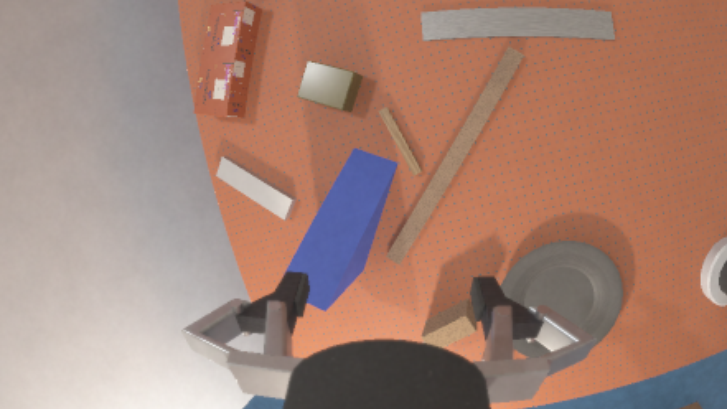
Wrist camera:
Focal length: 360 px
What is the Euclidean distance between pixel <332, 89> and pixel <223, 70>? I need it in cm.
about 15.4 centimeters
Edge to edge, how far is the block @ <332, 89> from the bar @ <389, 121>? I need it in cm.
about 3.3 centimeters
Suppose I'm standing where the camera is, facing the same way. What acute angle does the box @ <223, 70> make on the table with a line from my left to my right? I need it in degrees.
about 81°
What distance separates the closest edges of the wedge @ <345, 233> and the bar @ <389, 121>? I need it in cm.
about 1.0 centimeters
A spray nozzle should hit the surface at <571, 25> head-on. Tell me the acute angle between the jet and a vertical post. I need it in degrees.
about 0°
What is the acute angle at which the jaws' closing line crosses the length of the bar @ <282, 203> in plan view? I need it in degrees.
about 26°
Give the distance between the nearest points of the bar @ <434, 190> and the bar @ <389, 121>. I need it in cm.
about 1.4 centimeters
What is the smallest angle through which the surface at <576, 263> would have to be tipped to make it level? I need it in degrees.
about 20°
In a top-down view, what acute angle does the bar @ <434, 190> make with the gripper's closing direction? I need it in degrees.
about 62°
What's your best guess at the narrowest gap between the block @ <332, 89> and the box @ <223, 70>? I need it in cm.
about 9.3 centimeters
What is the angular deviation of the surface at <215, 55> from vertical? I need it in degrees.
about 90°
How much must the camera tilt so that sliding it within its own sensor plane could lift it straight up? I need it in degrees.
about 69°
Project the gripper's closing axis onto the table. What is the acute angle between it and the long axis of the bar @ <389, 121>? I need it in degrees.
about 60°
